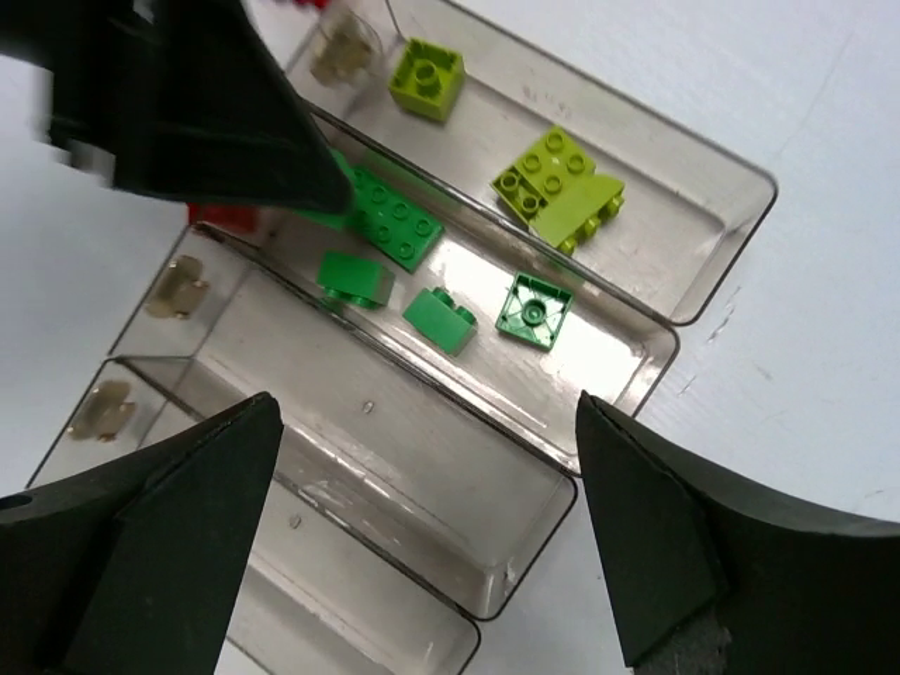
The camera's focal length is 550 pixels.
### Teleop check — nudging the hand 50 millimetres forward, would it still be short of the green brick at (536, 308)? Return JSON.
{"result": true}

### If I wanted my jaws lined up with the green brick at (536, 308), how far would I slide sideways, in millimeters? Return JSON. Positive means left.
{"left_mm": -51}

### Does the yellow-green lego at (592, 200) sit on the left-hand side of the gripper in this picture? Return JSON.
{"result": false}

### Fingertips to the small green lego at (447, 324), what's the distance, in millimeters? Return JSON.
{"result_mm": 133}

### Determine the axial distance between the fingertips and the yellow-green lego at (592, 200). Answer in millimeters. Return JSON.
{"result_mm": 147}

